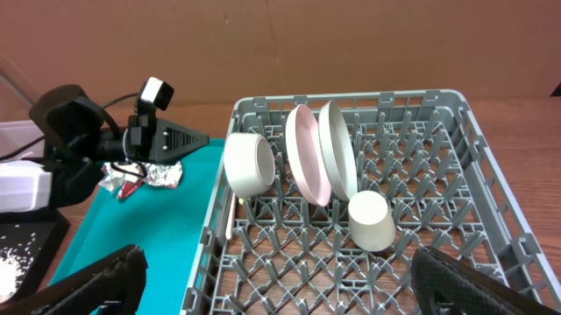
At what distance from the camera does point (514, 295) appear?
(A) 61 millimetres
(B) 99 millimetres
A
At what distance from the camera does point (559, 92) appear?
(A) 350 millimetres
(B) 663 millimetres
B
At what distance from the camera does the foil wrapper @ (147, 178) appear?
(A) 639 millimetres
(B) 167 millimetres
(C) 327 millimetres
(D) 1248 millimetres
A
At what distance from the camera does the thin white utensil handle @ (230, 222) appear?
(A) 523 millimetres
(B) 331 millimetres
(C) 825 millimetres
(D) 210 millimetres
A
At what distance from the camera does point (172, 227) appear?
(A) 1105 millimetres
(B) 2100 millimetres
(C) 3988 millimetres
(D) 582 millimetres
D
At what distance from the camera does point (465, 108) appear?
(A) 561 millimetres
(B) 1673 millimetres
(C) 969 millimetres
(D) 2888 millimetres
A
